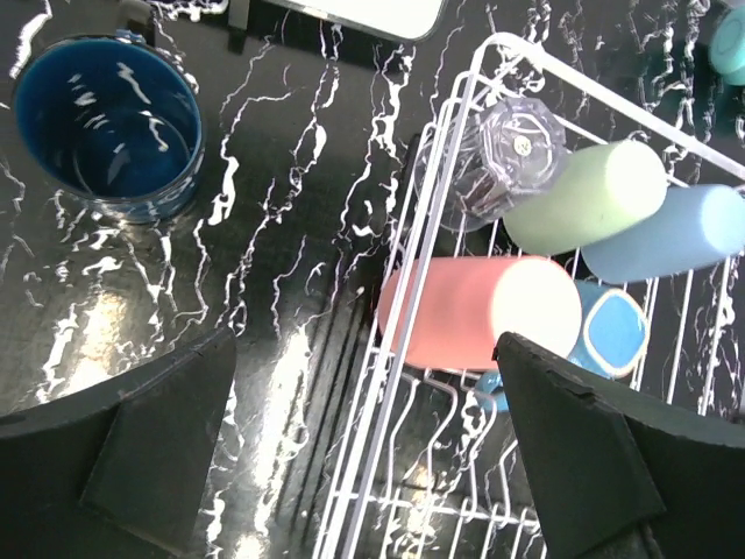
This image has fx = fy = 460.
Question: In the photo, is the navy mug at column 107, row 122 right or left of the rack at column 466, row 105?
Answer: left

Question: Does moving the gripper forward 4.7 inches result in the fingertips passing the navy mug at column 107, row 122? Write 1 for yes and 0 for no.
Answer: 0

